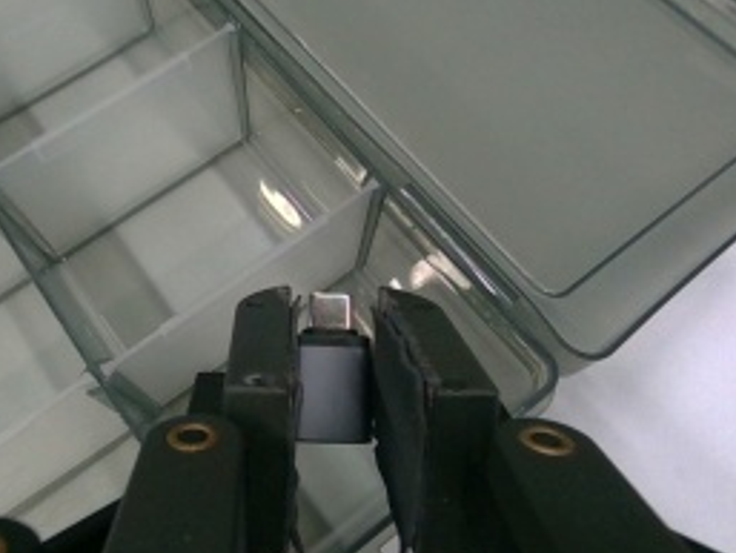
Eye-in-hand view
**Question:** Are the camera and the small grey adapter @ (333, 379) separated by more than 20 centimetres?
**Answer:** nope

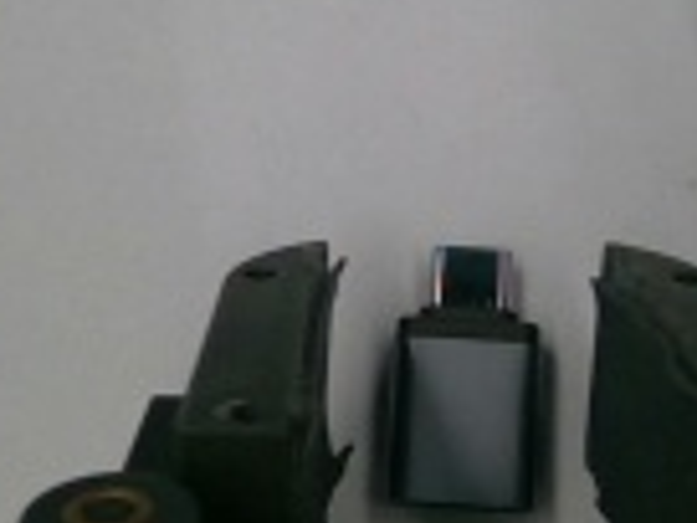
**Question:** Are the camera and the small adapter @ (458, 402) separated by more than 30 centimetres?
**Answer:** nope

